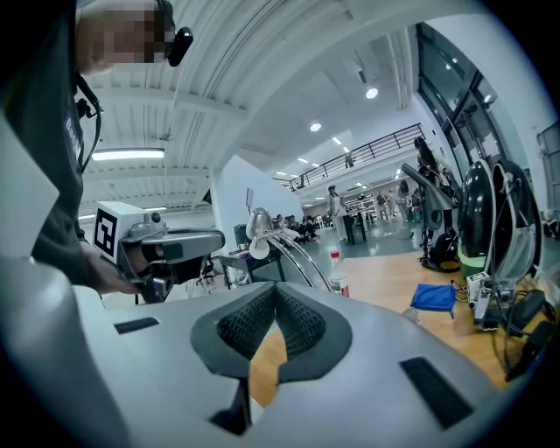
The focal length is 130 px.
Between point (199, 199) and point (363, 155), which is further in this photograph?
point (363, 155)

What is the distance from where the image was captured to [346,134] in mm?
4615

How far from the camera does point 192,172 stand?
2709mm

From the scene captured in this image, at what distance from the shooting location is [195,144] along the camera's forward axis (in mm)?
1998

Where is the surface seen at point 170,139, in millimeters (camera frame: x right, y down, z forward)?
(-1404, -1055, 1256)

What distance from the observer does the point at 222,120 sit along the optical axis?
1668 mm

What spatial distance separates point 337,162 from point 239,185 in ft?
15.111

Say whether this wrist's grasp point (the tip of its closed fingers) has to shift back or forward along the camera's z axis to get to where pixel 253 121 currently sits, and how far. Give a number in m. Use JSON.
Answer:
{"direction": "forward", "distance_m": 1.521}

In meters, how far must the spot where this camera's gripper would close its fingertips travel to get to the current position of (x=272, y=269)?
2.757

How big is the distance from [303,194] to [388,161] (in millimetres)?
3762

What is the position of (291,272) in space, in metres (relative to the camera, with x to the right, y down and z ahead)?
(0.243, 0.956, 2.336)

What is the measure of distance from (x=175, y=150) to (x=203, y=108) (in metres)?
1.202

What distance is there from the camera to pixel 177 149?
1.911 meters

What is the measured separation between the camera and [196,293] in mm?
2640

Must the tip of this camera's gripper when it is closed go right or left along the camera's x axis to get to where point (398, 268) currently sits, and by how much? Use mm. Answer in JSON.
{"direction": "right", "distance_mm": 646}

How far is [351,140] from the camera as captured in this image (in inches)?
182.35

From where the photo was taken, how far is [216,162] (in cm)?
248.0

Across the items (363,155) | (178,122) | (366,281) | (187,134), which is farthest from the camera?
(363,155)

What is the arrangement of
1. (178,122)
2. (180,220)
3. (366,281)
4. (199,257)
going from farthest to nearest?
(180,220), (178,122), (366,281), (199,257)

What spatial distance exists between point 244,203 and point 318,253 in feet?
7.275

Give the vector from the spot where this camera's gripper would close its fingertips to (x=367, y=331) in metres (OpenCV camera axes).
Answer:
(0.045, -0.006, -0.066)

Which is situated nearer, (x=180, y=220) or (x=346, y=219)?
(x=346, y=219)

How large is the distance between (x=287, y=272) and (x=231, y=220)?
1.686 m

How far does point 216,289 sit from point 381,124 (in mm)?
7610

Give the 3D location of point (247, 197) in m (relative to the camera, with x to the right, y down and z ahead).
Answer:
(-0.710, -0.533, 2.905)

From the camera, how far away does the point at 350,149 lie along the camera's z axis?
484.0 centimetres

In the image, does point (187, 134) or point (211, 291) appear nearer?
point (187, 134)
